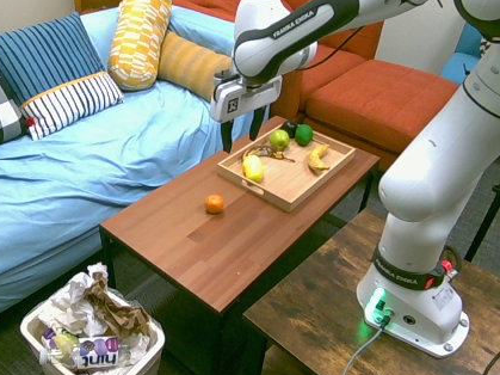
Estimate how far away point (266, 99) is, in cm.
110.1
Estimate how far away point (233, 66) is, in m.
1.009
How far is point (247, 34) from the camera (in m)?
0.862
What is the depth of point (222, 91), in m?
0.996
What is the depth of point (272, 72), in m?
0.857
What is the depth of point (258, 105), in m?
1.090
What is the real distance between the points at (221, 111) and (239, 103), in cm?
5.4
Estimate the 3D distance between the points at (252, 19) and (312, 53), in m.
0.134
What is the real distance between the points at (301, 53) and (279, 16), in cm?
8.6
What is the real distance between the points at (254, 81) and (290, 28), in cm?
12.6
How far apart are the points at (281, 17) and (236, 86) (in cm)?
16.9
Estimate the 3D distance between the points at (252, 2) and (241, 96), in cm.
19.8
